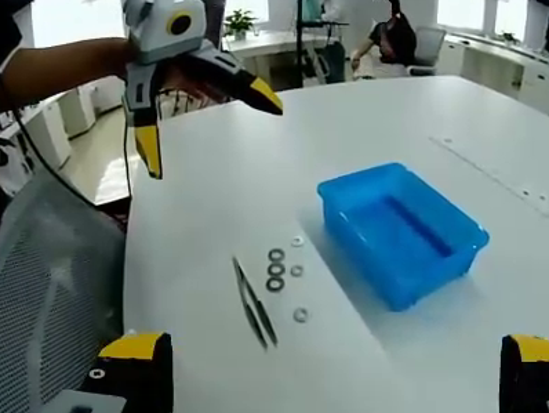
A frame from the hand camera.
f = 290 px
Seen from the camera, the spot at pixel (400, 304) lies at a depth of 9.2 inches.
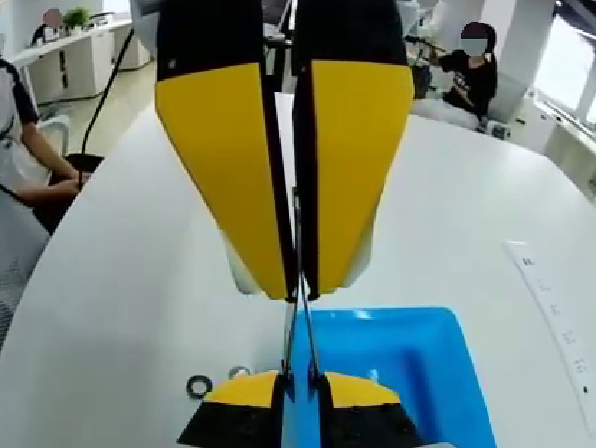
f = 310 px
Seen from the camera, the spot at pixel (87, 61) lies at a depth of 88.0 inches.
